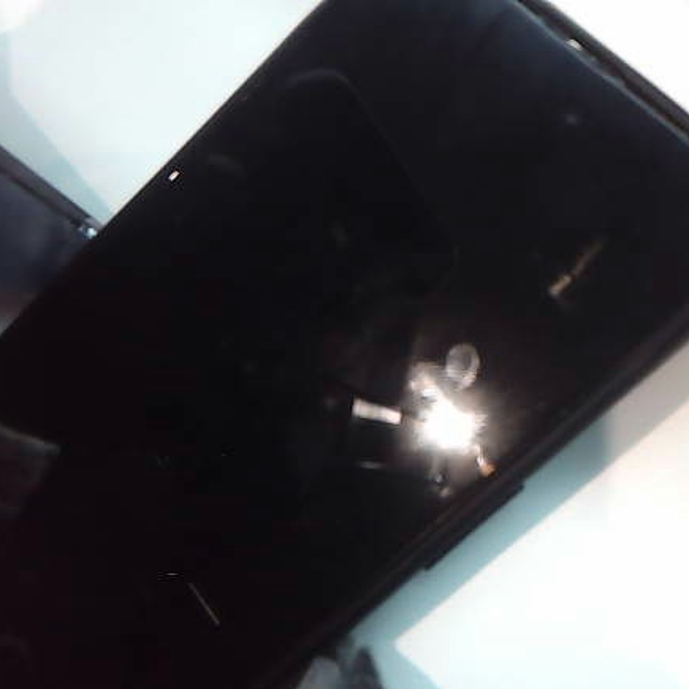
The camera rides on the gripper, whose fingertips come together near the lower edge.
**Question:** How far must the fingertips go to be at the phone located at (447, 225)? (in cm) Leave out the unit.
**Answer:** 6.0

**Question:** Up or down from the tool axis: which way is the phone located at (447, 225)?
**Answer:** up

